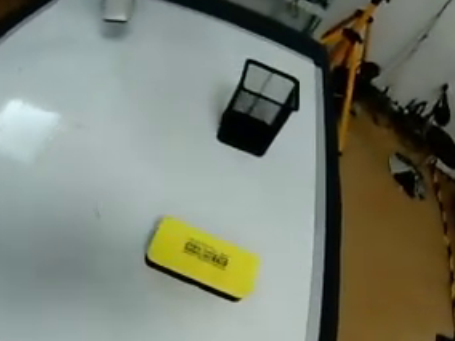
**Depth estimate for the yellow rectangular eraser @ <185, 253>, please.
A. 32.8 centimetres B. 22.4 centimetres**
A

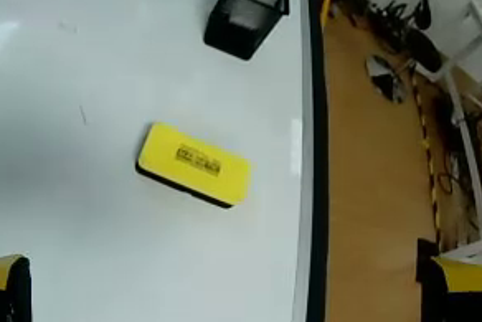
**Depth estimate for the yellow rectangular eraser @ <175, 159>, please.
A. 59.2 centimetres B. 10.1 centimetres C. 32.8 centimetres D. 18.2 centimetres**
C

